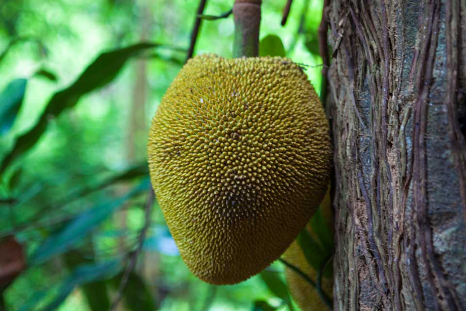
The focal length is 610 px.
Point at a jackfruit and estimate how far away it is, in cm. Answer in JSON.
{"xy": [239, 161], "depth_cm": 69.7}
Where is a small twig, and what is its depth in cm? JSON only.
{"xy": [216, 16], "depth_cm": 84.2}
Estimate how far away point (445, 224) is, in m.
0.569
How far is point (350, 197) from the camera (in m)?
0.690
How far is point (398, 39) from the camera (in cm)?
62.2
